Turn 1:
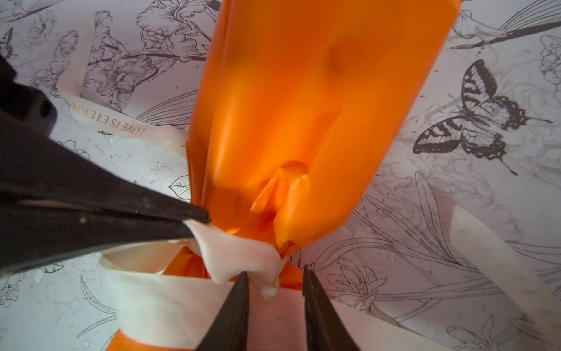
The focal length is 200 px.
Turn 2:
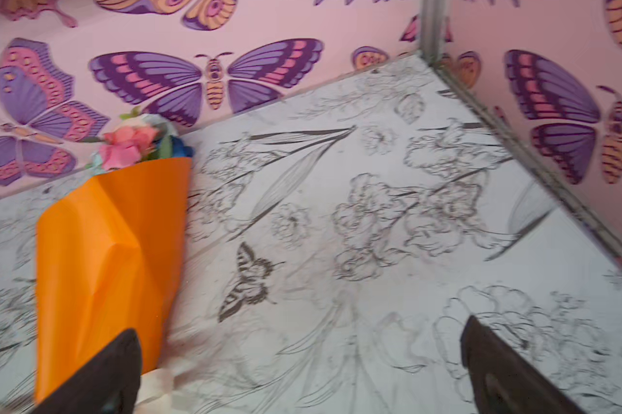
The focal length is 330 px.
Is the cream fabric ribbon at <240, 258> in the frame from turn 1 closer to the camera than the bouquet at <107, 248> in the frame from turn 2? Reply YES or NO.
YES
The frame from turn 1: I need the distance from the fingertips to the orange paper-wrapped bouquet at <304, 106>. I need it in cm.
7.9 cm
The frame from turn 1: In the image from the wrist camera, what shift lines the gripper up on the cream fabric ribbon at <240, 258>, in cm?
left by 1.5 cm, then up by 1.4 cm
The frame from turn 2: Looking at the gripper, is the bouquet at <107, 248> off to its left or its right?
left
